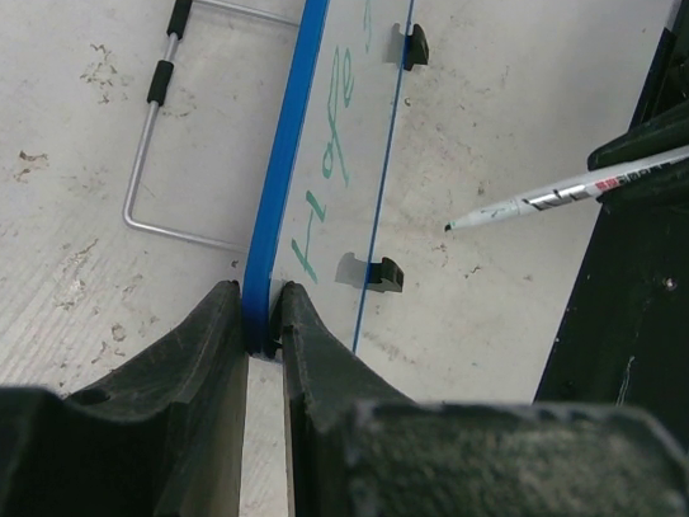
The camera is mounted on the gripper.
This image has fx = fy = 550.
In this wrist-cam shot, is the board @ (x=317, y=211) on the left or the right side of the fingers? Answer: Right.
Fingertips to the marker: how far? Answer in inches. Answer: About 6.5 inches.
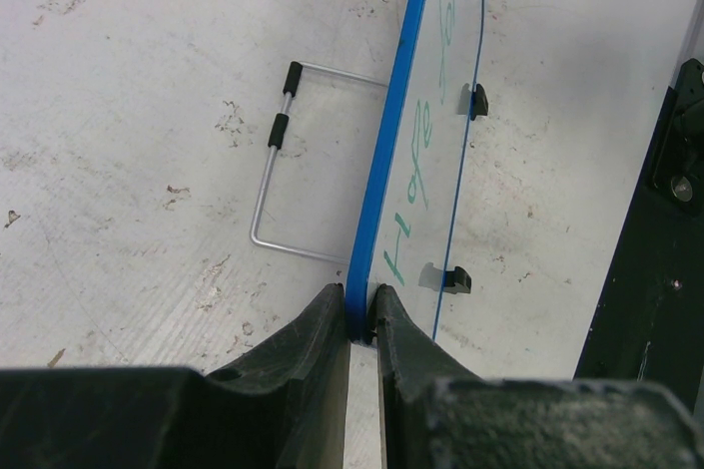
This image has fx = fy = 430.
In this wrist-cam shot, is the board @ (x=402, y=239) on the left or the right side of the fingers? Answer: Right.
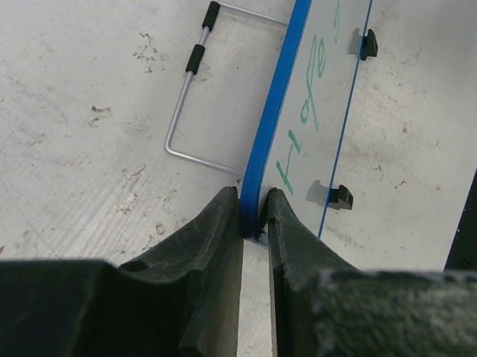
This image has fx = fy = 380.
In this wrist-cam shot, is the board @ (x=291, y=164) on the left or the right side of the fingers? Answer: Right.
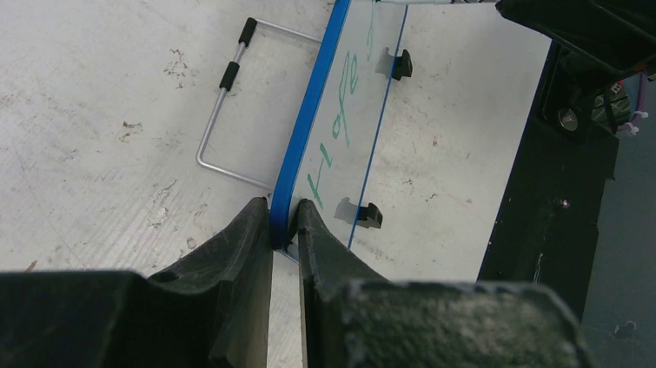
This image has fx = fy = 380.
In this wrist-cam shot, is the board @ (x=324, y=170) on the left or the right side of the fingers? Answer: Right.
